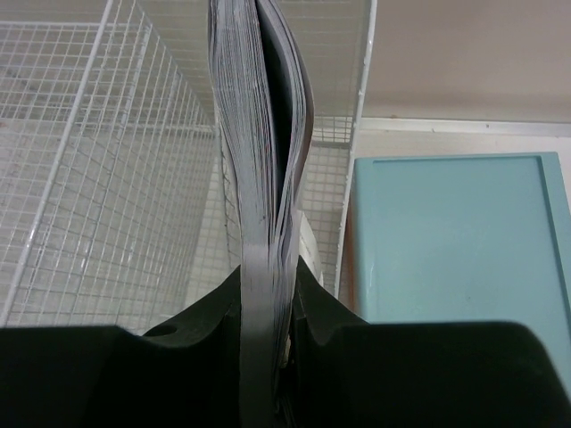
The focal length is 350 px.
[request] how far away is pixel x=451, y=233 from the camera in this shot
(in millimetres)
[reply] ~277 mm.
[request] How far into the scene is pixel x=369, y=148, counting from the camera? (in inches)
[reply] ~18.3 in.
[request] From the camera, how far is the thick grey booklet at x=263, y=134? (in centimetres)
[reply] ~9.6 cm.
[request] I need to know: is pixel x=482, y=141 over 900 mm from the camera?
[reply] No.
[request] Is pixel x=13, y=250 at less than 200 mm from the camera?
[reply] No.
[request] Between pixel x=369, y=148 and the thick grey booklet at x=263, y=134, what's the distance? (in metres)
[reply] ~0.391 m.
